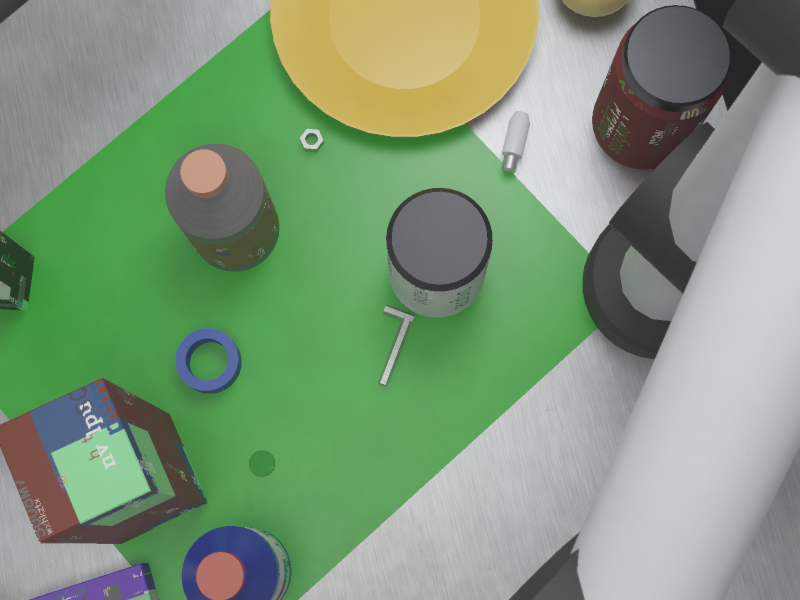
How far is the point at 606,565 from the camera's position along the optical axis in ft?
1.720

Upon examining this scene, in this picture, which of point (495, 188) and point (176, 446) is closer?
point (176, 446)

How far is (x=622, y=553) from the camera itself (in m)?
0.518

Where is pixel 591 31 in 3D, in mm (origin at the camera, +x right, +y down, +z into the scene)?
(154, -216, 1009)

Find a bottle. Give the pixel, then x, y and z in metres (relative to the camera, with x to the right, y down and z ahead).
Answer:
(222,206), at (-0.121, -0.064, 0.852)

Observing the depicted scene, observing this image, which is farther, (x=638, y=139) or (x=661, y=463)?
(x=638, y=139)

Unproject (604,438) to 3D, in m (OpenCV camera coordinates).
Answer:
(0.154, 0.105, 0.946)

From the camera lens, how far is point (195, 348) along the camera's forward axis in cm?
96.0

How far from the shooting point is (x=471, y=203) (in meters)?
0.869

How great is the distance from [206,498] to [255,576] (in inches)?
5.40

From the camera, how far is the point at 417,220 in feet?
2.843

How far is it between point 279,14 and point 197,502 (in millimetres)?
387

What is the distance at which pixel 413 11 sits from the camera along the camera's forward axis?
3.312ft

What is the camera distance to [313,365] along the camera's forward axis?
95.9 cm

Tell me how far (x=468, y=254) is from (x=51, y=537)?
33.0 centimetres

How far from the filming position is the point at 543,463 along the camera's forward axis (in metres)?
0.943

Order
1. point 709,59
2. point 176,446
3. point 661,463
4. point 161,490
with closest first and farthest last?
point 661,463
point 161,490
point 709,59
point 176,446

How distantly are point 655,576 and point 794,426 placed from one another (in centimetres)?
8.4

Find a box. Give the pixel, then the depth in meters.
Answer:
[99, 466], 0.736 meters
